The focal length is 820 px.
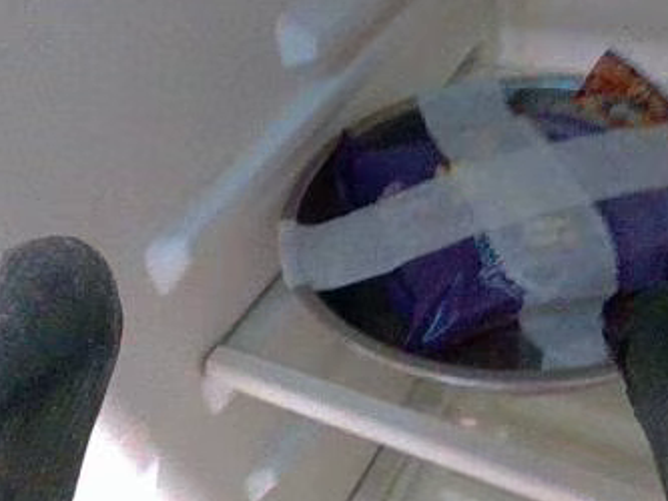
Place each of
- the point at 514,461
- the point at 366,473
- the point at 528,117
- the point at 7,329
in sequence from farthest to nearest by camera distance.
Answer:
the point at 366,473
the point at 528,117
the point at 514,461
the point at 7,329

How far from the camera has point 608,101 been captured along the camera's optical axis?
0.925 feet

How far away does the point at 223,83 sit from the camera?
25.3 centimetres

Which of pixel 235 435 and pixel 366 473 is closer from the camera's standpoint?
pixel 235 435

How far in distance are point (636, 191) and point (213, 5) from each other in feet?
0.45

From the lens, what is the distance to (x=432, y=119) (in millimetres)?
300

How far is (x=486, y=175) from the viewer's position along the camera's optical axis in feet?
0.86

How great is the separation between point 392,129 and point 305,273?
78mm

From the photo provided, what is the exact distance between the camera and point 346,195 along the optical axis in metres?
0.29

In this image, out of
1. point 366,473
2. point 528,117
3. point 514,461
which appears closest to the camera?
point 514,461

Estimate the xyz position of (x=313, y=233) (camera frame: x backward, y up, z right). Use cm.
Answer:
(-26.7, 0.6, -0.7)

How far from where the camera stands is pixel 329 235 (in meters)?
0.26

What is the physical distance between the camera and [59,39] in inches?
7.70

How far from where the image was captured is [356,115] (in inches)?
12.55

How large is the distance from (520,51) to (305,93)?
16.3 cm

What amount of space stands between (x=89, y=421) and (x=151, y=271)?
159 millimetres

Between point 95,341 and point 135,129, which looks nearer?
point 95,341

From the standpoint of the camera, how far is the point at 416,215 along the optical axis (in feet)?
0.85

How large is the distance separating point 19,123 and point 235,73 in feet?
0.27

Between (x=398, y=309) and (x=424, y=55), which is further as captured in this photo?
(x=424, y=55)

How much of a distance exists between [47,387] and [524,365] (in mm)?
169

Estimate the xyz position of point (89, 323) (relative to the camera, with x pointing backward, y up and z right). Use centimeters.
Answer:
(-8.6, -0.8, -2.6)

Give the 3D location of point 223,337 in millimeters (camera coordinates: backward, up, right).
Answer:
(-280, -30, -39)
